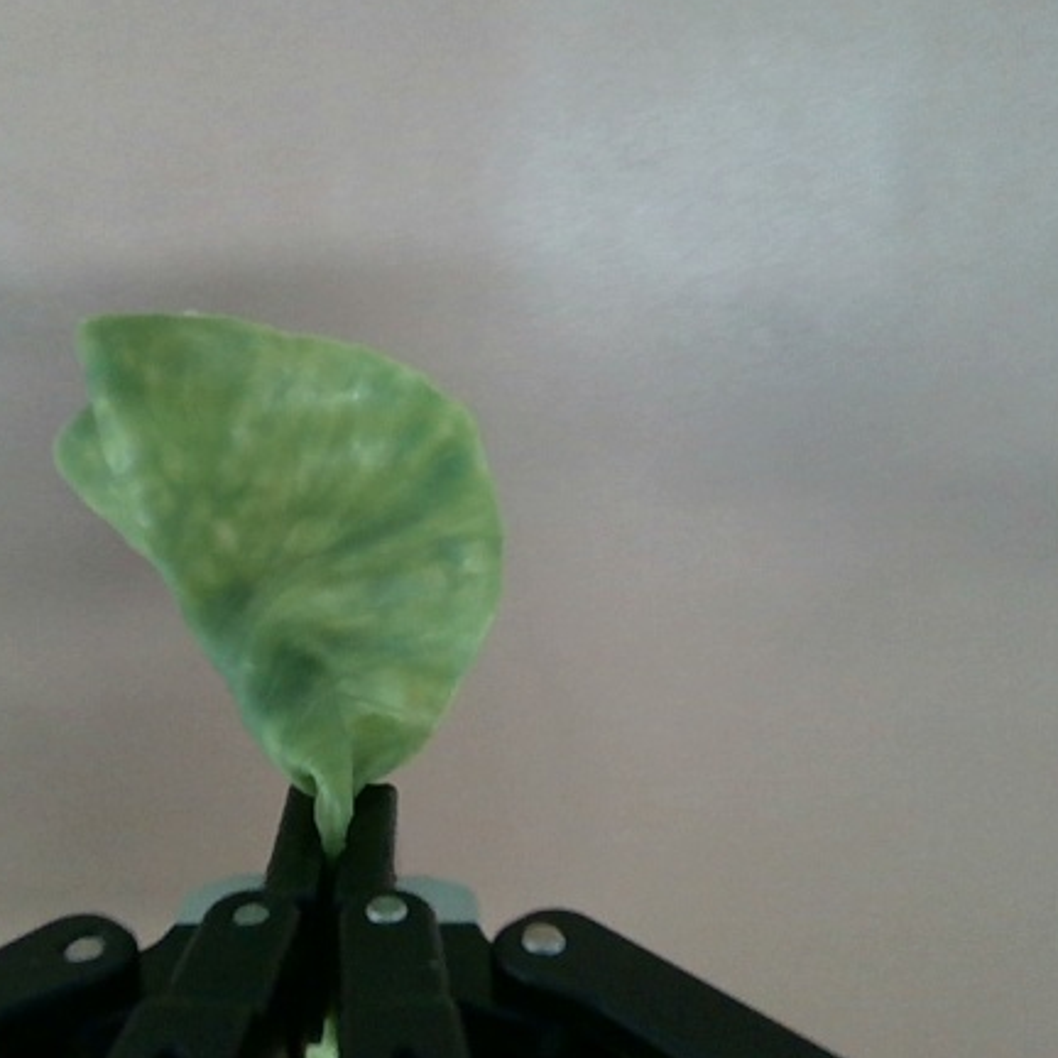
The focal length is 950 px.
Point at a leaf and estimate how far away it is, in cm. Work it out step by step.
Location: (304, 486)
Opposite edges: (175, 316), (448, 702)
Apparent size = sqrt((448 - 175)^2 + (702 - 316)^2) = 473 px
Real size ≈ 8.9 cm
Distance from the camera = focal length * real size / apparent size = 950 * 8.9 / 473 = 17.9 cm
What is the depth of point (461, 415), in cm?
18.1
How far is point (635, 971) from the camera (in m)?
0.103
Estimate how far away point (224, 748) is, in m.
0.409
